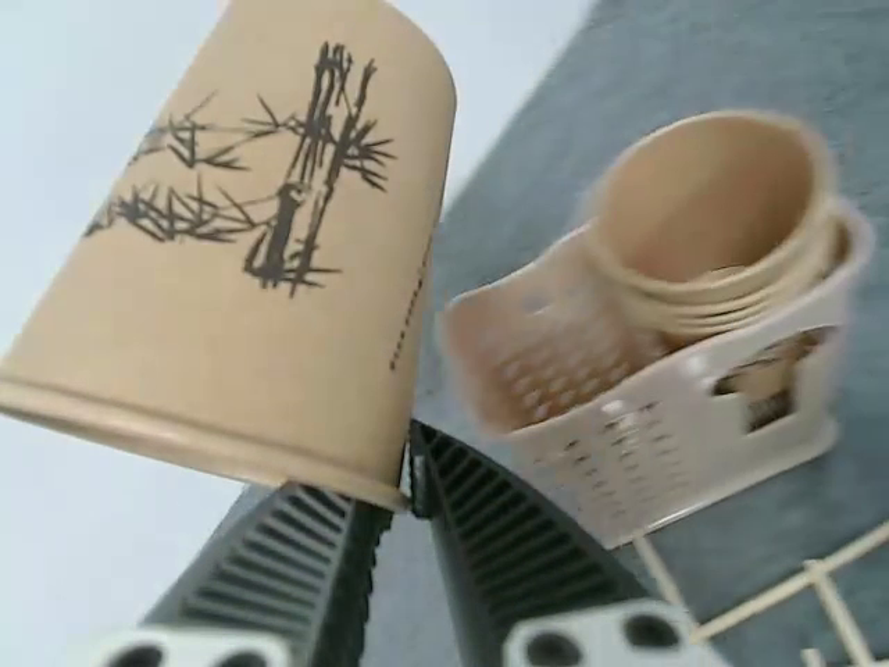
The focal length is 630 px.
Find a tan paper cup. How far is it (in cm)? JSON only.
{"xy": [727, 188], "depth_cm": 23.8}
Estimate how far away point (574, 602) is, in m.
0.08
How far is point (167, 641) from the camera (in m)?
0.07
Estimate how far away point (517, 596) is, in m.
0.08
